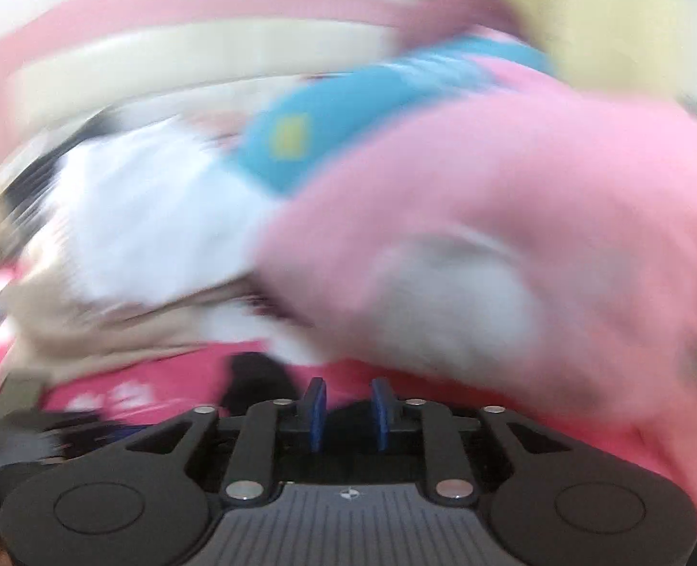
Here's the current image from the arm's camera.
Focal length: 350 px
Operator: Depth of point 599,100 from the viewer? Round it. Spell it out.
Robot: seventeen centimetres
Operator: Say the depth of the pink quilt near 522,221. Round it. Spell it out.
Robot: seventeen centimetres
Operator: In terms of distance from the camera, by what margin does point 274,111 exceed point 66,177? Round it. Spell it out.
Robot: eleven centimetres
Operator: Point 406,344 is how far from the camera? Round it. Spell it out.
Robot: twenty-two centimetres
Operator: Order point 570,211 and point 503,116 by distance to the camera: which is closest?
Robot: point 570,211
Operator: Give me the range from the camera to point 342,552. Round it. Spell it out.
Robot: four centimetres
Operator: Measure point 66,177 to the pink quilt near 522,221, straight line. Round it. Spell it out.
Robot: forty-five centimetres
